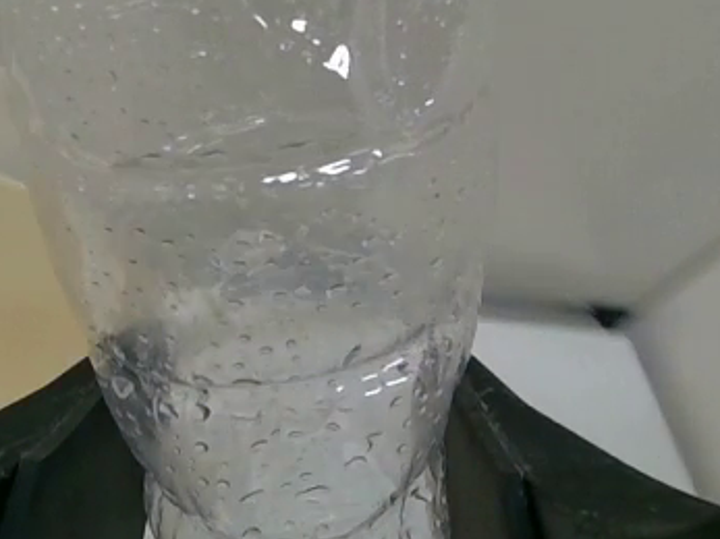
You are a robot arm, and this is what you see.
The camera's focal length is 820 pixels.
Point [48, 367] sits 39.4 centimeters from the camera.
Of point [625, 471] and point [509, 351], the one sitting further away is point [509, 351].
The camera sees point [339, 409] at a depth of 11.7 centimeters.
Point [494, 262] sits 77.8 centimeters from the camera.
The camera is separated from point [21, 328] by 38.0 centimeters.
A straight line from point [625, 471] to point [21, 328] would be 34.8 centimeters long.
